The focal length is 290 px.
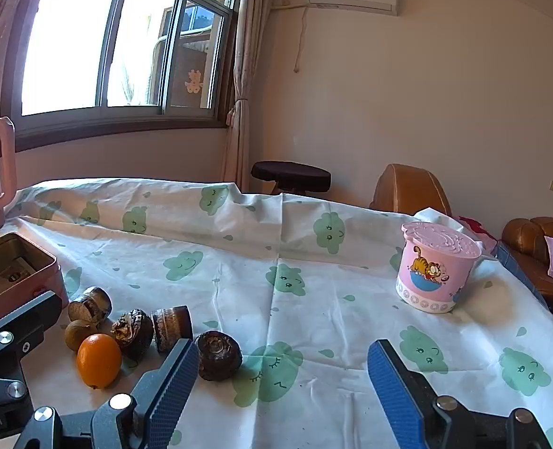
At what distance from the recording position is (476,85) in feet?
5.822

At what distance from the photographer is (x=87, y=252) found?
32.5 centimetres

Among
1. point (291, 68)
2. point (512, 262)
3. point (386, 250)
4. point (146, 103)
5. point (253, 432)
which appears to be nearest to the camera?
point (253, 432)

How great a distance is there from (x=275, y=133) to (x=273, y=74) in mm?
560

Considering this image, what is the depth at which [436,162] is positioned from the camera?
209.0 cm

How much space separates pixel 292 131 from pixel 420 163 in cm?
112.2

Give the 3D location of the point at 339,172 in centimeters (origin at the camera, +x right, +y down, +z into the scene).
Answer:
(52.9, -45.2, 241.6)

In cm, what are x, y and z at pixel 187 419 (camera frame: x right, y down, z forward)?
(-5.8, 12.1, 14.7)

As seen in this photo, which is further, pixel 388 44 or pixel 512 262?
pixel 388 44

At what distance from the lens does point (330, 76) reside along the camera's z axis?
2219 millimetres

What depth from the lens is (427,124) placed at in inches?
80.33

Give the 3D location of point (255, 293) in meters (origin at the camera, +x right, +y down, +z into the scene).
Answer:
(-0.021, 0.070, 0.289)

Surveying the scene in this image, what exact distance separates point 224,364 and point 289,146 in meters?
2.462

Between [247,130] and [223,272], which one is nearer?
[223,272]

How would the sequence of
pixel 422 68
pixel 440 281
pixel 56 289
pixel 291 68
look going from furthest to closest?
1. pixel 291 68
2. pixel 422 68
3. pixel 440 281
4. pixel 56 289

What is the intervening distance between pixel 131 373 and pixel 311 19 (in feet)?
9.195

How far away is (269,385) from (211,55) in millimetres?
2471

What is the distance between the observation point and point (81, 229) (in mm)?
372

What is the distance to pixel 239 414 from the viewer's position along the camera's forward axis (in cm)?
15.6

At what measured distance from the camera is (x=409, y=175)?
129.9 centimetres

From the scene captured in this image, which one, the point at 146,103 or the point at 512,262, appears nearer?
the point at 512,262

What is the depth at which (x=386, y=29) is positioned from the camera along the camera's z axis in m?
1.926

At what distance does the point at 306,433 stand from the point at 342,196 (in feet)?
7.888
